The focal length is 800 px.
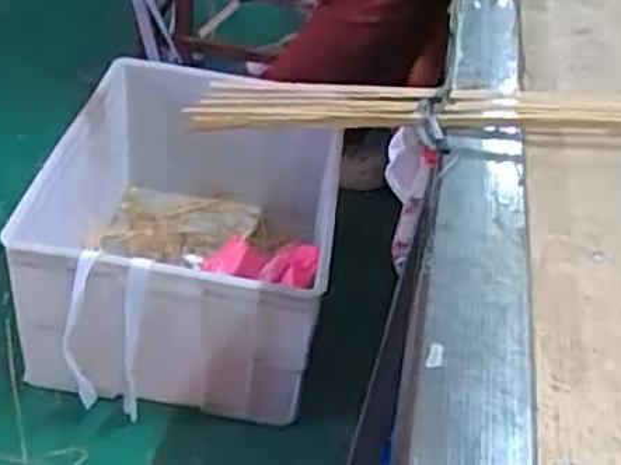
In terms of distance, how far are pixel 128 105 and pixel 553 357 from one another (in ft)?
3.57

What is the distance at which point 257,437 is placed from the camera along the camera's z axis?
116.9 cm

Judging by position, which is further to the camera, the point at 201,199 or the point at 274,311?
the point at 201,199

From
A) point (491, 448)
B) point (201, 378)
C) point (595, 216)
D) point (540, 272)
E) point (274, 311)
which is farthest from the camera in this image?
point (201, 378)

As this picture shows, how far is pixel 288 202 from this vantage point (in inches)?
54.12

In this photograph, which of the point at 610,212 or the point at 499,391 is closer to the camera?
the point at 499,391

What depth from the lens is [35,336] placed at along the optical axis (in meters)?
1.10

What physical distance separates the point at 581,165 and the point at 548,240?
112 millimetres

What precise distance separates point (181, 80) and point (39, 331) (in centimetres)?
47.6

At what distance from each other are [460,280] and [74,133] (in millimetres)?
899

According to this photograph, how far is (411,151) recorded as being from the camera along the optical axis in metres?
1.09

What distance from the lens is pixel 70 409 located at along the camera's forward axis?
3.797 ft

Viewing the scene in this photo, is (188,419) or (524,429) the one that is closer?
(524,429)

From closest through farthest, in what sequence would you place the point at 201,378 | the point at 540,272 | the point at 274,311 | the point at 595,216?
1. the point at 540,272
2. the point at 595,216
3. the point at 274,311
4. the point at 201,378

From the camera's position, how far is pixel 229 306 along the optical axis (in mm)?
1015

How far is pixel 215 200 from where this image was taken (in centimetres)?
146.3

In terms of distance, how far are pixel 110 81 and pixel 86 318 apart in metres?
0.43

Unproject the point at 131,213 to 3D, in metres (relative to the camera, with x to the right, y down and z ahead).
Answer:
(-0.322, -0.034, 1.444)

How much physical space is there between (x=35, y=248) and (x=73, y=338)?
146 mm

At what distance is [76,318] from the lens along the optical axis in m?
1.06

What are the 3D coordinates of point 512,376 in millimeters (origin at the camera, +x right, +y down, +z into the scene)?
(97, 69, 386)

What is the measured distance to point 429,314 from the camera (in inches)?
16.12

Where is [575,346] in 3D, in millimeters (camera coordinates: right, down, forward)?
(134, 58, 407)
